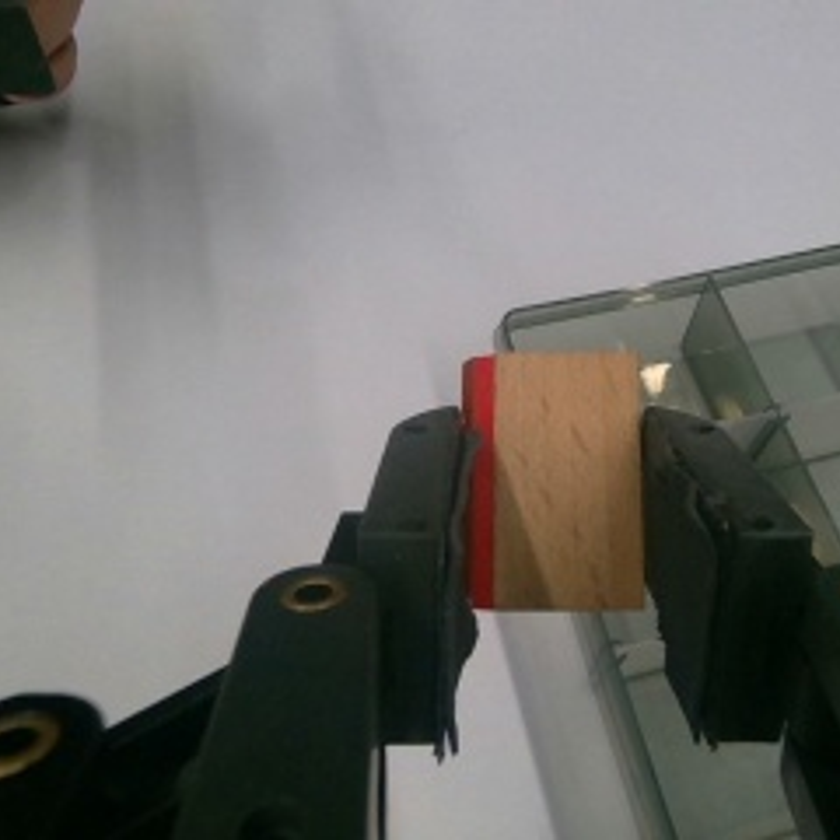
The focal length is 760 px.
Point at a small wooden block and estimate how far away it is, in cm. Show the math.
Pixel: (554, 523)
Edge pixels: (550, 354), (556, 605)
Apparent size = sqrt((556 - 550)^2 + (605 - 354)^2) = 251 px
Actual size: about 3.0 cm
Depth = focal length * actual size / apparent size = 760 * 3.0 / 251 = 9.1 cm
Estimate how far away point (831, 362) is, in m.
0.258
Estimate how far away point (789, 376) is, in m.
0.255
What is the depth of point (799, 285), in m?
0.237
